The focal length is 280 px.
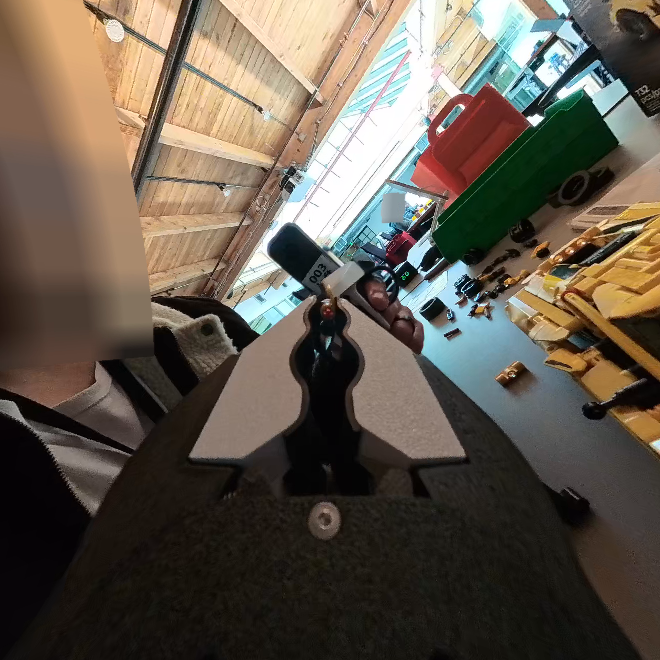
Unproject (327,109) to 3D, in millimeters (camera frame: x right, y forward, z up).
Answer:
(-37, 4555, 3628)

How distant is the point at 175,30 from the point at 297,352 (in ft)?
10.492

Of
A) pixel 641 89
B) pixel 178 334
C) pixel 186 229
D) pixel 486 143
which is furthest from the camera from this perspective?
pixel 186 229

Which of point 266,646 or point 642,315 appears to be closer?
point 266,646

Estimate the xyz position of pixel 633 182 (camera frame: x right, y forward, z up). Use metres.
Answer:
(0.326, 0.297, 0.158)

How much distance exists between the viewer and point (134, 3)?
6.831ft

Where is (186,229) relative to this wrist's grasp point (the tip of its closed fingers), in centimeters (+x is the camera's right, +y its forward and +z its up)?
(-210.5, 392.0, 145.9)

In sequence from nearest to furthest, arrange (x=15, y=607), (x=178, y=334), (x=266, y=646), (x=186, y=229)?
(x=266, y=646) → (x=15, y=607) → (x=178, y=334) → (x=186, y=229)

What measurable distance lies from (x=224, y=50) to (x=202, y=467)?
4.252m

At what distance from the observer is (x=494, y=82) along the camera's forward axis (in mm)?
4489

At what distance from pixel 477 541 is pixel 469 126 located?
1.199 metres

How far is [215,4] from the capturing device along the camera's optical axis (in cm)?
253.0

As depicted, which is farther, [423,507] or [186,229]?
[186,229]

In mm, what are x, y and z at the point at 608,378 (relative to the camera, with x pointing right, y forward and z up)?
(129, 129, -22)

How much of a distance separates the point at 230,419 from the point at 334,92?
576.6 centimetres

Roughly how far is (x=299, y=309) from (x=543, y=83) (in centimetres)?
484.0

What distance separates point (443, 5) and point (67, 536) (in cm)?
705.8

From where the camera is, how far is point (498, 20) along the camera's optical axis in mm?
4118

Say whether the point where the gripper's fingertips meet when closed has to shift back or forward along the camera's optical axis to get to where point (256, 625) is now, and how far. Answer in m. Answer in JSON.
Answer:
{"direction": "back", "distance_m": 0.113}

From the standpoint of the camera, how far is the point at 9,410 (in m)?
0.209

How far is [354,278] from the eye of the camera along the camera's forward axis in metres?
0.194

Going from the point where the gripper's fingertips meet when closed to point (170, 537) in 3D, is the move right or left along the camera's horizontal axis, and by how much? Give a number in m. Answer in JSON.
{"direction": "left", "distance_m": 0.026}

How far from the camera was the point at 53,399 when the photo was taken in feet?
0.842

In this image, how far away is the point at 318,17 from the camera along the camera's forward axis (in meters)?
3.539

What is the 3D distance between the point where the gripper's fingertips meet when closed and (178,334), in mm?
262

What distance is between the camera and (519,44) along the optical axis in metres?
3.946

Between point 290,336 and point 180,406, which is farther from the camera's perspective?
point 290,336
